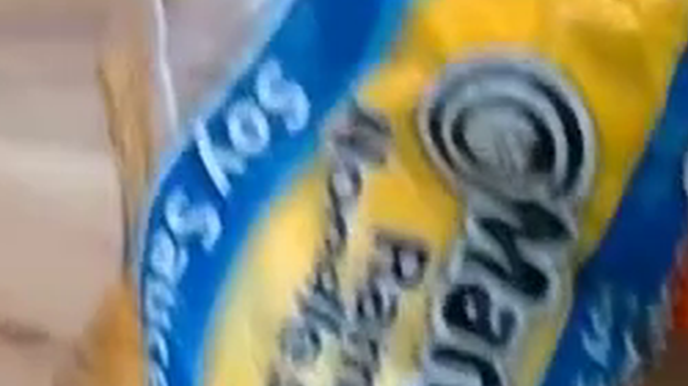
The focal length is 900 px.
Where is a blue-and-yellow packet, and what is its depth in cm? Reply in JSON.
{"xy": [436, 84], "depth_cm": 11.5}
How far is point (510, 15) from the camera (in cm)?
11.1
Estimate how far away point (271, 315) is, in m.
0.133
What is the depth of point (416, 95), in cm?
11.8
